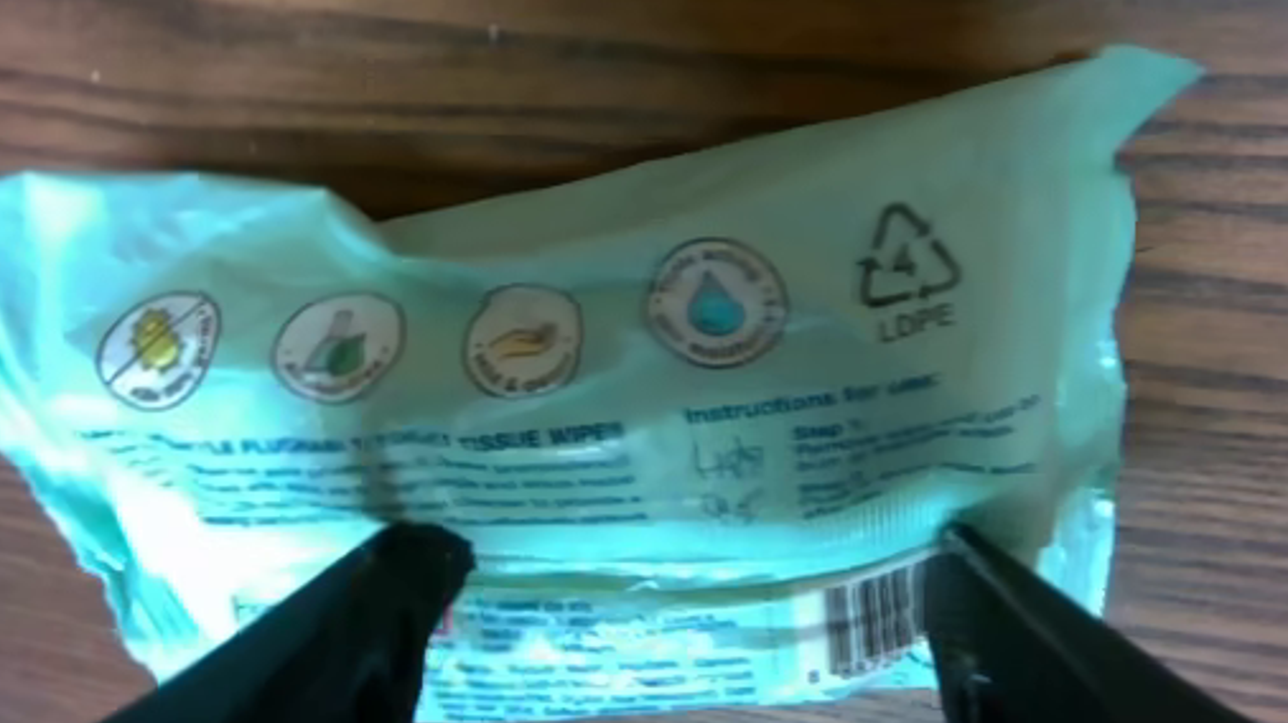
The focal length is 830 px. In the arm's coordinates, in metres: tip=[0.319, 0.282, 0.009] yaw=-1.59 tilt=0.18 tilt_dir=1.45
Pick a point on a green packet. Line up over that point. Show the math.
Green packet: at (691, 370)
Spot straight below the gripper: (678, 571)
Offset right in the image ≈ 0.001 m
Offset up in the image ≈ 0.027 m
Image right, in the arm's axes = (cos(yaw), sin(yaw)) = (cos(-1.59), sin(-1.59)) = (-0.019, -1.000)
Image up, in the arm's axes = (-sin(yaw), cos(yaw)) = (1.000, -0.019)
Move = offset right × image right + offset up × image up = 0.001 × (-0.019, -1.000) + 0.027 × (1.000, -0.019) = (0.027, -0.002) m
Goal = tip + move = (0.319, 0.282) + (0.027, -0.002) = (0.346, 0.280) m
Length of the move = √(0.027² + (-0.002)²) = 0.027 m
Lined up to begin with (within 0.02 m)? 0.027 ≥ 0.02, so no
